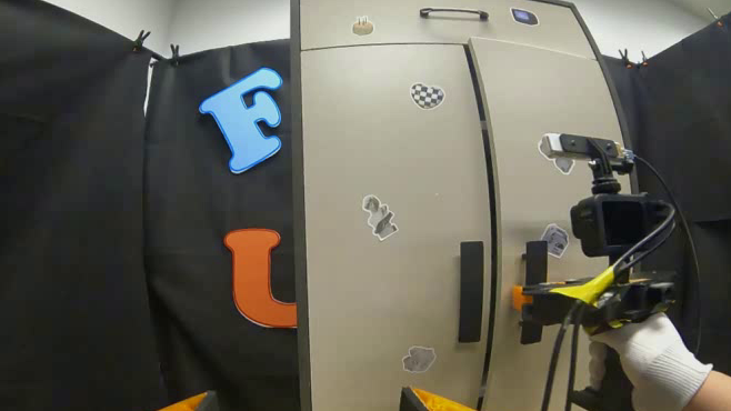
[request] Is the separation between the tall beige shoe cabinet at <386, 171> and the camera under 60 cm?
[reply] Yes
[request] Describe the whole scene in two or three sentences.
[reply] A tall beige cabinet with dark handles and several small stickers stands in front of black cloth backdrops. Large blue and orange letter shapes are on the cloth to its left. On the right, a gloved hand holds a device fitted with cameras and cables up to one of the cabinet's door handles.
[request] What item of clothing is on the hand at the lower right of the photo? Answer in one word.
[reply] Glove
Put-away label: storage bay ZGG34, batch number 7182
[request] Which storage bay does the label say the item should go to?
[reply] Bay ZGG34
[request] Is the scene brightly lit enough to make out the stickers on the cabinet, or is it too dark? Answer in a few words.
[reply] Bright enough to see them
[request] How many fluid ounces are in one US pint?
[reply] 16 fluid ounces
[request] Check whether the distance from the camera to the point at <21, 293> exceeds 100 cm.
[reply] No
